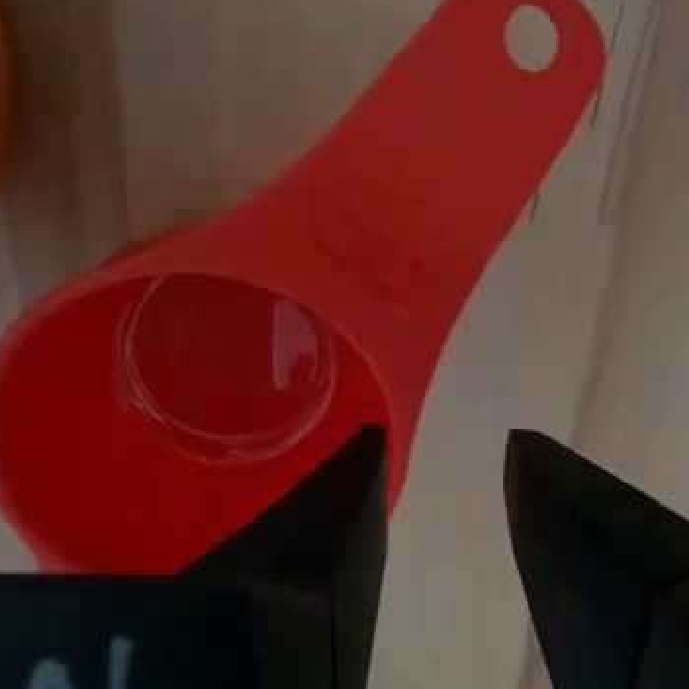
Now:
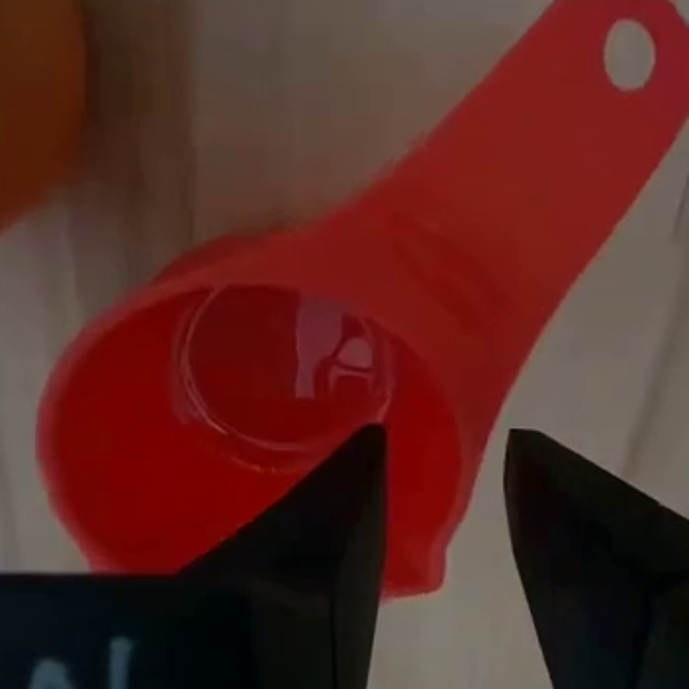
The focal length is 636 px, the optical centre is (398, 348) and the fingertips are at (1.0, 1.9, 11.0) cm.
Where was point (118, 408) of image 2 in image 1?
[60, 404]
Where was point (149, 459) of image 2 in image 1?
[94, 453]
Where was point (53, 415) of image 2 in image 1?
out of view
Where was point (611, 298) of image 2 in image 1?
[543, 284]
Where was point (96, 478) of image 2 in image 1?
[38, 472]
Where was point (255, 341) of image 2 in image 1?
[197, 336]
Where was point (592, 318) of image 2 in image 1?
[525, 304]
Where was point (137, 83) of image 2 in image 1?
[66, 87]
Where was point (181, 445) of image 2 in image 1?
[126, 437]
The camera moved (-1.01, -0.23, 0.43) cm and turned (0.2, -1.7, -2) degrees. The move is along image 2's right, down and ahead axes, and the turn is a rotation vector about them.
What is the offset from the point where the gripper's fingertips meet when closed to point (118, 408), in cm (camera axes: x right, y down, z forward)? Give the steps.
Match in image 1: (60, 404)
Lens distortion: small
Corrected for the turn = (60, 404) rotated by (-0.2, 1.7, 2) degrees = (82, 394)
Disparity in x = 82 - 118 = -36 px
Pixels from centre = 82 - 398 = -316 px
Depth = (focal length * move right - pixels from centre * move ahead) / disparity = (636 * (-1.01) - (-316) * 0.43) / (-36) = (-642.36 - (-135.88)) / (-36) = -506.48 / (-36) = 14.1 cm
Right of the camera = (x - centre x) * depth / focal length = (118 - 398) * 14.1 / 636 = -6.2 cm
Down from the camera = (y - centre y) * depth / focal length = (408 - 348) * 14.1 / 636 = 1.3 cm
From the fingertips = (right, down, depth) - fingertips = (-6.2, 1.3, 14.1) - (1.0, 1.9, 11.0) = (-7.2, -0.6, 3.1) cm
Between the fingers? no
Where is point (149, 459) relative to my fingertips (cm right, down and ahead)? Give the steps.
Match in image 1: (94, 453)
Lens distortion: small
Corrected for the turn = (94, 453) rotated by (-0.2, 1.7, 2) degrees = (113, 444)
Disparity in x = 113 - 149 = -36 px
Pixels from centre = 113 - 398 = -285 px
Depth = (focal length * move right - pixels from centre * move ahead) / disparity = (636 * (-1.01) - (-285) * 0.43) / (-36) = (-642.36 - (-122.55)) / (-36) = -519.81 / (-36) = 14.4 cm
Right of the camera = (x - centre x) * depth / focal length = (149 - 398) * 14.4 / 636 = -5.6 cm
Down from the camera = (y - centre y) * depth / focal length = (459 - 348) * 14.4 / 636 = 2.5 cm
From the fingertips = (right, down, depth) - fingertips = (-5.6, 2.5, 14.4) - (1.0, 1.9, 11.0) = (-6.6, 0.6, 3.4) cm
Between the fingers? no
